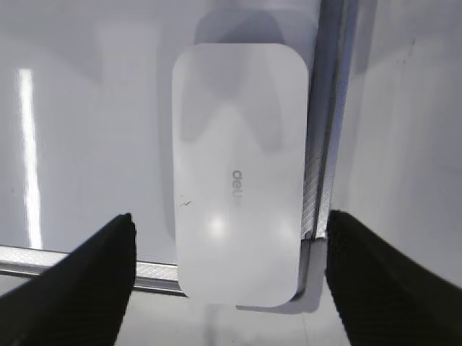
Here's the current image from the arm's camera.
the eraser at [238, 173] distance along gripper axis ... 57 millimeters
